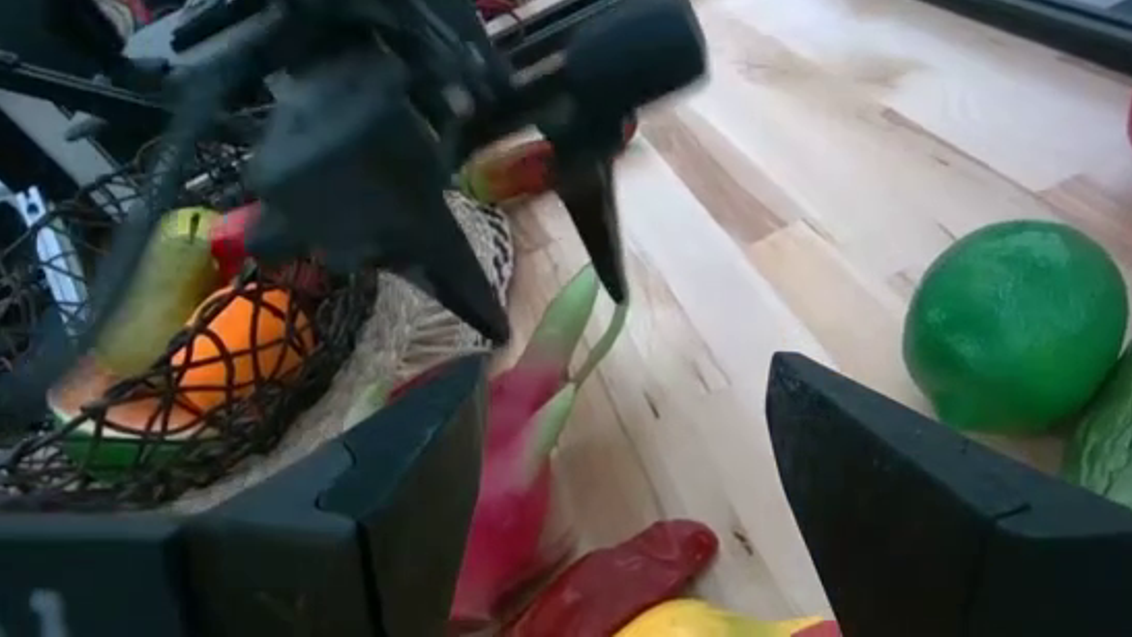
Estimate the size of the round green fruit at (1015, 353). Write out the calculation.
Real size ≈ 7.3 cm
Edges: (1015, 222), (1015, 431)
Size in pixels = 431 − 222 = 209 px
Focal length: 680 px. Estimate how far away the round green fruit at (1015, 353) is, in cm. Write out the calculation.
Distance from the camera = focal length × real size / size in pixels = 680 × 7.3 / 209 = 23.8 cm
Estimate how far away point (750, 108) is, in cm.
47.6
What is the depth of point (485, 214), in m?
0.482
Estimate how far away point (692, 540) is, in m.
0.253
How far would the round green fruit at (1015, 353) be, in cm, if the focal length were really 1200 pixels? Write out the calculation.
Distance from the camera = focal length × real size / size in pixels = 1200 × 7.3 / 209 = 41.9 cm
